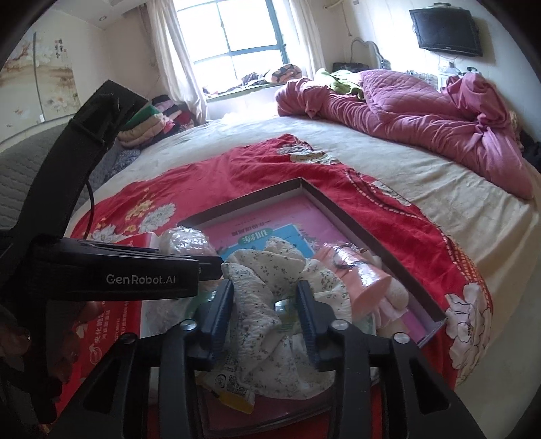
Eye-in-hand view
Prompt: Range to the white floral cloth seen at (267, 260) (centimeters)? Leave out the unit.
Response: 13.2

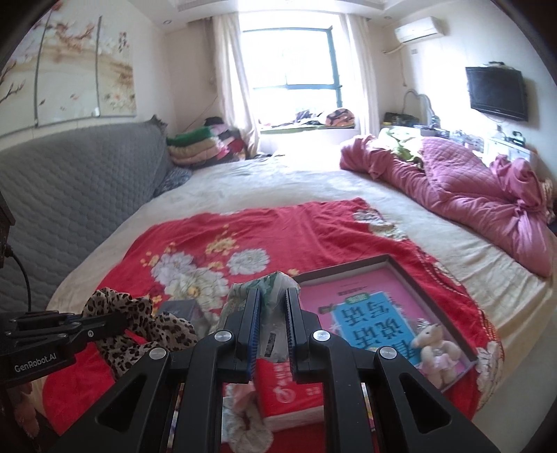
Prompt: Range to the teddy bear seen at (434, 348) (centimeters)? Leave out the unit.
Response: 21.5

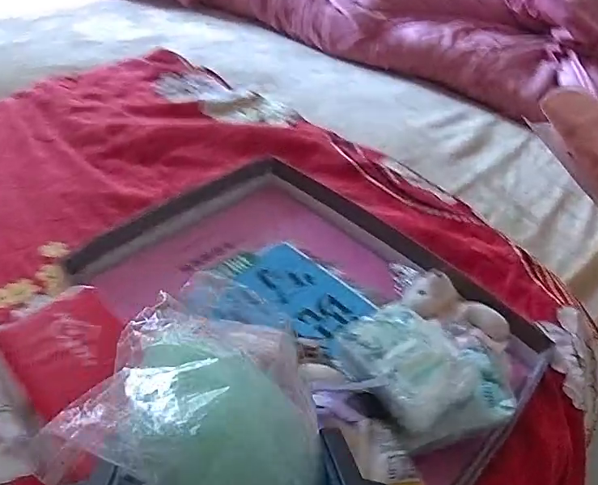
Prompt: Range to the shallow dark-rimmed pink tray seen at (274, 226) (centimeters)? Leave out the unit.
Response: 43.5

